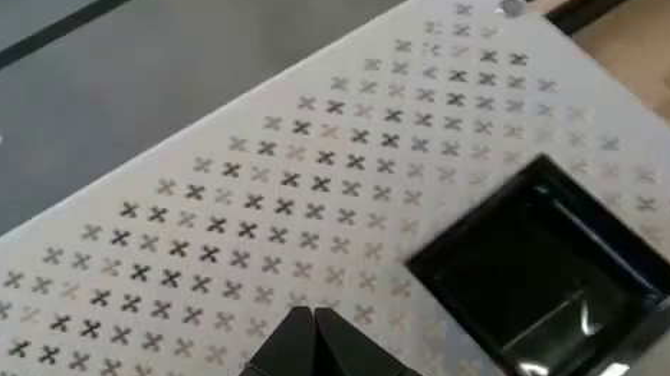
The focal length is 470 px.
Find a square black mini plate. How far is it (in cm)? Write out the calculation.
Pixel: (554, 283)
Opposite edges: (483, 202), (628, 357)
Size in the image = sqrt((628 - 483)^2 + (357 - 202)^2) = 212 px
Physical size ≈ 6.3 cm
Distance from the camera = focal length * physical size / size in the image = 470 * 6.3 / 212 = 14.0 cm
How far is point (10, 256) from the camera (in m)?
0.170
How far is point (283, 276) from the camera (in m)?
0.162
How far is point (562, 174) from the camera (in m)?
0.150
